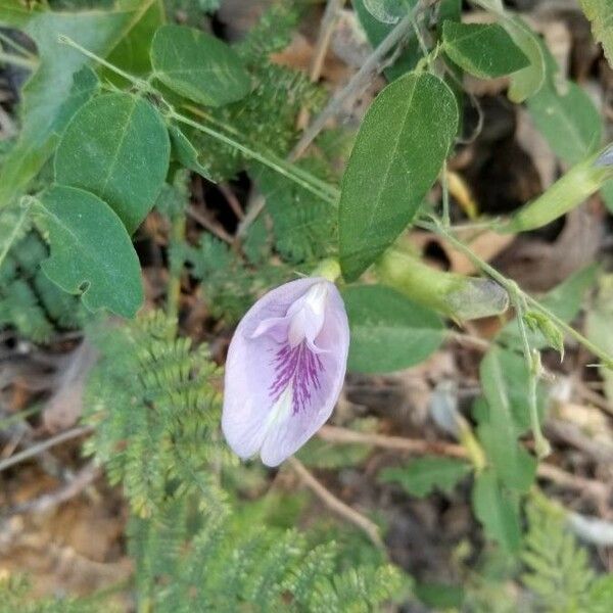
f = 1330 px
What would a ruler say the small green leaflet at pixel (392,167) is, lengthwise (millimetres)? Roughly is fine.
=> 43 mm
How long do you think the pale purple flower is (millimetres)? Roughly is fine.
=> 39 mm
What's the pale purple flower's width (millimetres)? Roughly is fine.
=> 24 mm
